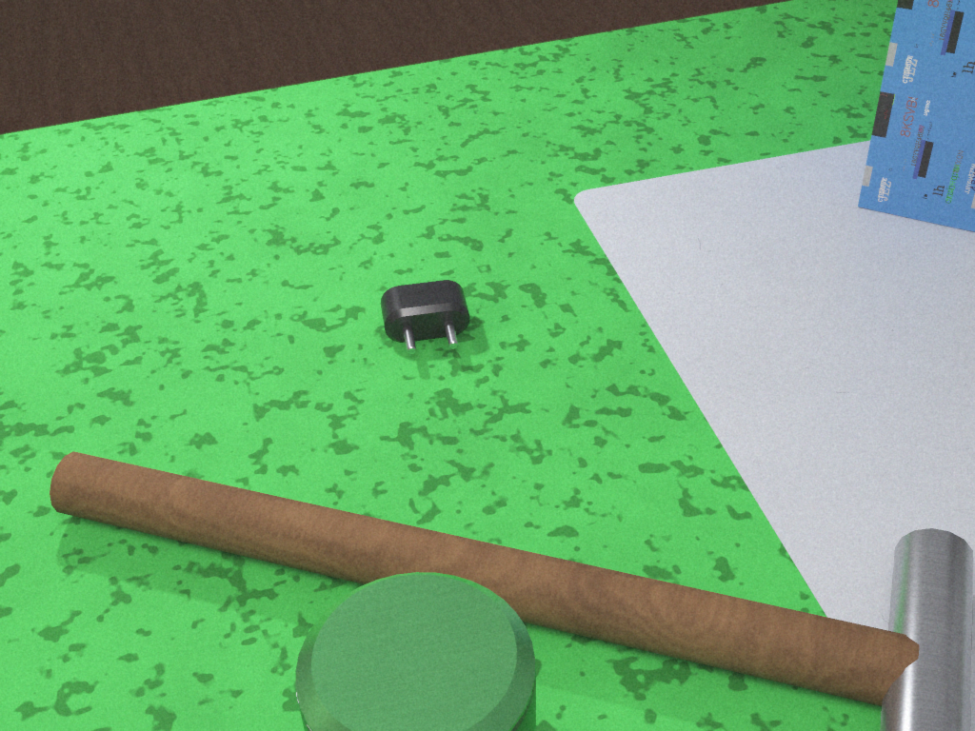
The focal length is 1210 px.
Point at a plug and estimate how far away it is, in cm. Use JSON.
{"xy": [425, 312], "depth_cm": 55.0}
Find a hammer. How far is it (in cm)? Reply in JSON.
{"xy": [584, 596], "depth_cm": 41.5}
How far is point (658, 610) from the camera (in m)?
0.409
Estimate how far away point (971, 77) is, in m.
0.568
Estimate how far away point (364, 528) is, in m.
0.439
